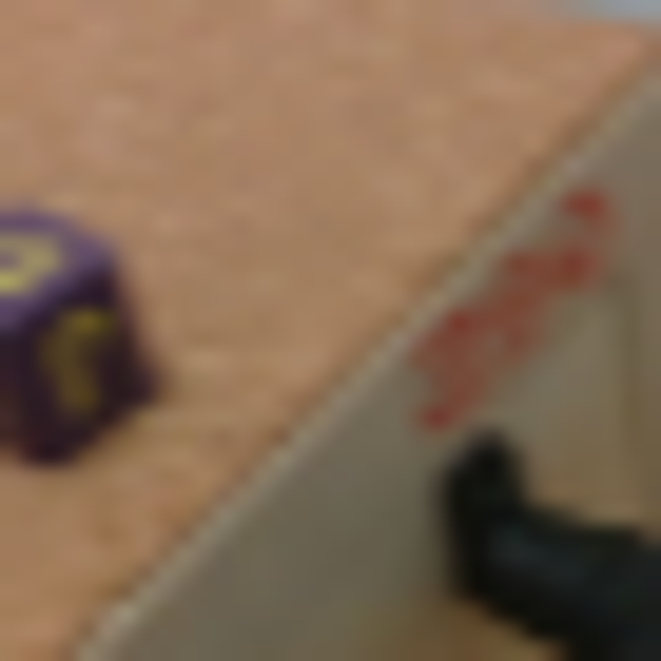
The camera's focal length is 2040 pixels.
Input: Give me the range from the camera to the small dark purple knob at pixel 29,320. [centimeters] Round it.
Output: 40cm
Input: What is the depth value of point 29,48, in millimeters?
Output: 557mm
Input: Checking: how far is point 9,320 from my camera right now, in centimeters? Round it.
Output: 39cm
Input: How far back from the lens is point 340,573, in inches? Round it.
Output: 17in
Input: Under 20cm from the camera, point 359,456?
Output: no
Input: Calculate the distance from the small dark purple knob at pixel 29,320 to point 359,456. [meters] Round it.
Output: 0.08m
